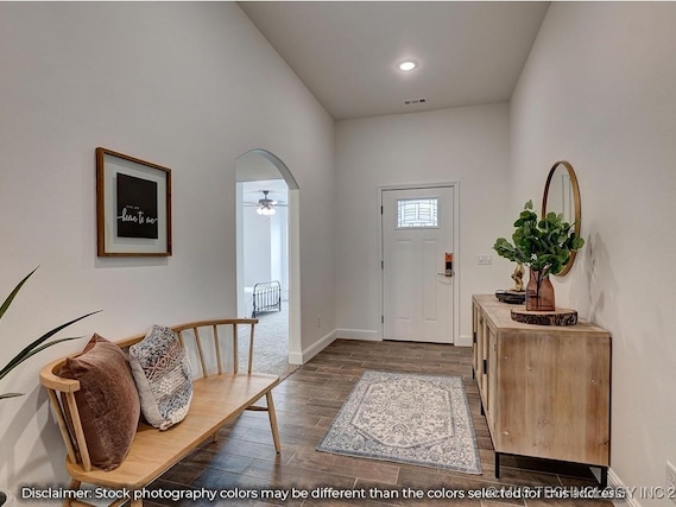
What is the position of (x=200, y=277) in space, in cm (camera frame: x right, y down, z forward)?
(-90, 15, 243)

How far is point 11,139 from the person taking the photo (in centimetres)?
133

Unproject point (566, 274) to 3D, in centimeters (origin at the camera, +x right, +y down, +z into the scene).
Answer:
(150, 14, 257)

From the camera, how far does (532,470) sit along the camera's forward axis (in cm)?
213

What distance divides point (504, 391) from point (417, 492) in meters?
0.68

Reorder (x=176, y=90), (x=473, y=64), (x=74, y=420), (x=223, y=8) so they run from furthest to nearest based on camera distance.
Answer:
(x=473, y=64)
(x=223, y=8)
(x=176, y=90)
(x=74, y=420)

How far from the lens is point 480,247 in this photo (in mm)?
4751

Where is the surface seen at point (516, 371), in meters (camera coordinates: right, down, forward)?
(0.91, 0.61, 1.99)

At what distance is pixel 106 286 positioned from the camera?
5.70ft

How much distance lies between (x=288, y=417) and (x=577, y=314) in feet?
6.58

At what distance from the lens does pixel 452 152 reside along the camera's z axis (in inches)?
191

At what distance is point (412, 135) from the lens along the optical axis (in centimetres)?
498

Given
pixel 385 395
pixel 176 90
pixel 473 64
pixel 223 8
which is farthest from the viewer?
pixel 473 64

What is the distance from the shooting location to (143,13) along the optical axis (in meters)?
1.95

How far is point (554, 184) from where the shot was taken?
9.16 ft

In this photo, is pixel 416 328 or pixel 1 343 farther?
pixel 416 328

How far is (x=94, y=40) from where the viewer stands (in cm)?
167

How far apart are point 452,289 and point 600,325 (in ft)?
9.33

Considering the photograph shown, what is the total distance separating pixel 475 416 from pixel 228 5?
11.4 ft

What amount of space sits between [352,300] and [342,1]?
3.50 m

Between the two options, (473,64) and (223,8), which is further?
(473,64)

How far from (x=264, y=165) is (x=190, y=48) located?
311cm

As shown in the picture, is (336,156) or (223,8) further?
(336,156)
